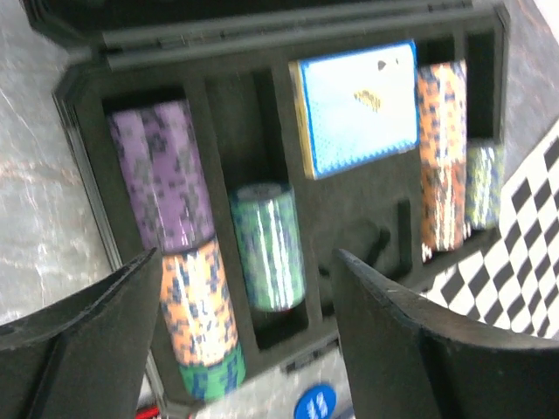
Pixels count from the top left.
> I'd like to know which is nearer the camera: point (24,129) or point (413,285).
point (24,129)
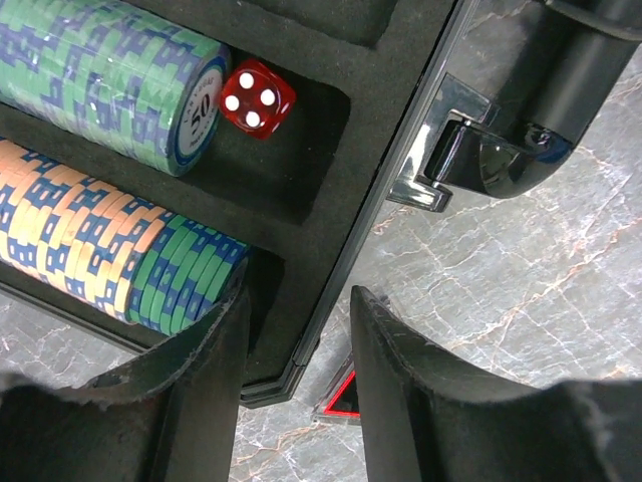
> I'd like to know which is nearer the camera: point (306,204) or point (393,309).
point (306,204)
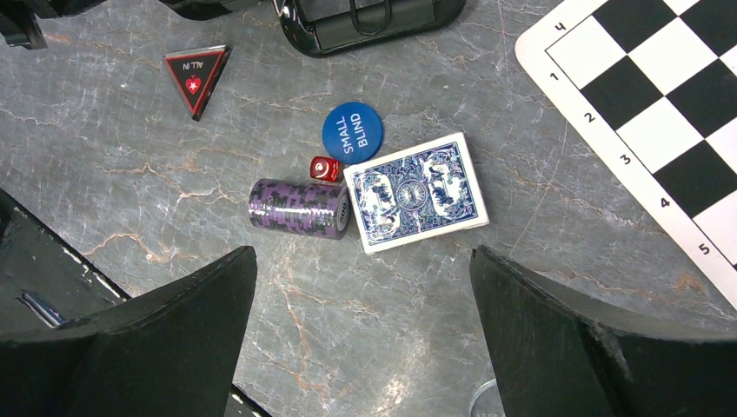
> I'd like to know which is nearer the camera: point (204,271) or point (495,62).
point (204,271)
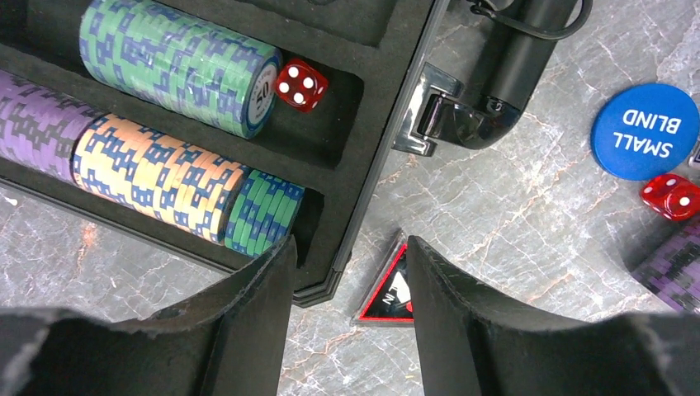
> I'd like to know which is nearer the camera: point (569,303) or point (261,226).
point (261,226)
